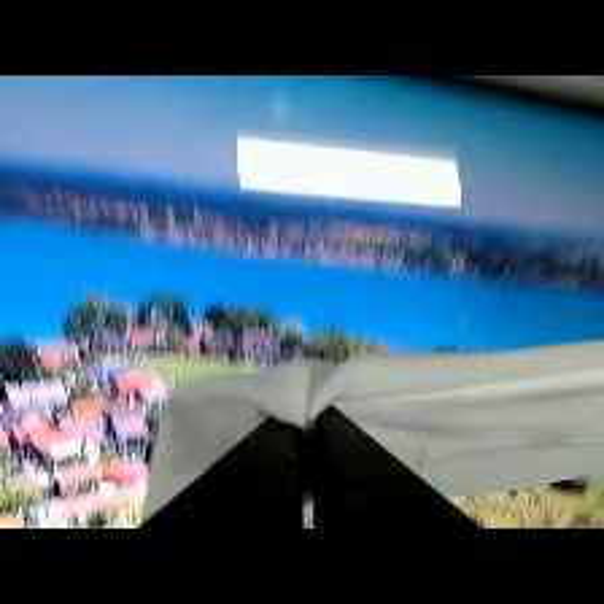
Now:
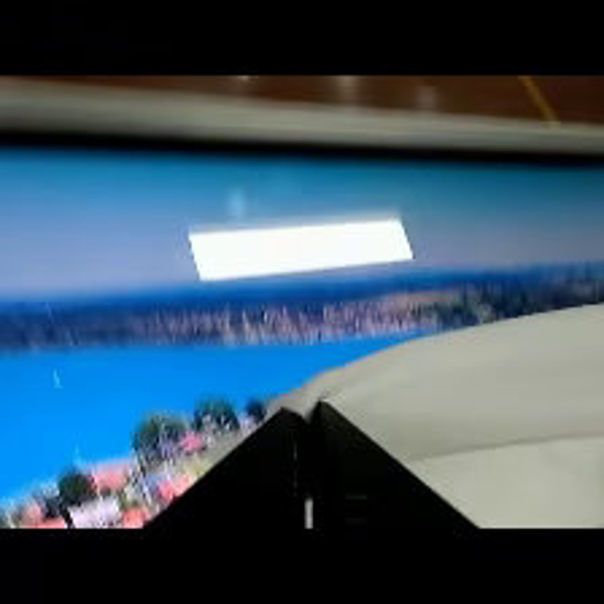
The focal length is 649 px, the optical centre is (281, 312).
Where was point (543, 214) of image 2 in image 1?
out of view
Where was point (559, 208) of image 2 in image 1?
out of view
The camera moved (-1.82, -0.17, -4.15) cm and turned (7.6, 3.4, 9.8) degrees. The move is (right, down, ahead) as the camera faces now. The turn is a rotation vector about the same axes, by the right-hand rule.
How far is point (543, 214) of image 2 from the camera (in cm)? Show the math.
Same point in image 1: out of view, so can't triangulate
Depth ≈ 111.4 cm
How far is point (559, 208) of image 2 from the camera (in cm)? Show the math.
Same point in image 1: out of view, so can't triangulate
Depth ≈ 113.7 cm
